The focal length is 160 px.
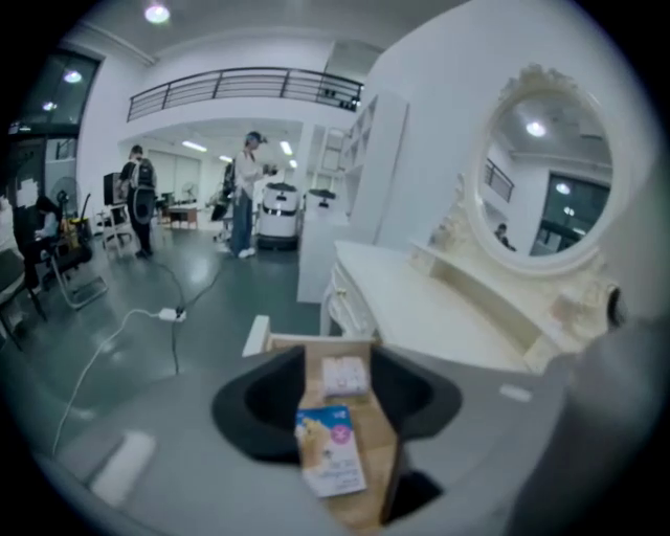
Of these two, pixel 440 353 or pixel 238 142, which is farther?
pixel 238 142

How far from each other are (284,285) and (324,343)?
1416mm

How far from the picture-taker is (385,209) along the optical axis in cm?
115.3

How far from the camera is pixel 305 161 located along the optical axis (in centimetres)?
253.5

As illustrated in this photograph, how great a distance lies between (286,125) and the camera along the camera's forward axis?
2.353 meters

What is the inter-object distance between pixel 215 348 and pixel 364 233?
1338 mm

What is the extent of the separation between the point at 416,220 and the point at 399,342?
0.759 meters

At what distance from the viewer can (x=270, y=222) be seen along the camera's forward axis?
86.33 inches

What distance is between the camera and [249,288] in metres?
1.430

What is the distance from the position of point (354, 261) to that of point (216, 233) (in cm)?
333.0

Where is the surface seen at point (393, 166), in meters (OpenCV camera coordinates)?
(0.433, -0.766, 1.037)

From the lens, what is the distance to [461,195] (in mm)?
478

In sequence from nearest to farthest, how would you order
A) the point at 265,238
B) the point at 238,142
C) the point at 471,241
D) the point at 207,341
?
1. the point at 471,241
2. the point at 207,341
3. the point at 265,238
4. the point at 238,142

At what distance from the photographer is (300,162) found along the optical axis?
2535mm

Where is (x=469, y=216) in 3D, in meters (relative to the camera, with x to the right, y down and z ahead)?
(0.473, -0.185, 0.447)

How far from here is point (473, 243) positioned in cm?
43.1

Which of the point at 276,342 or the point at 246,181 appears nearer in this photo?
the point at 276,342
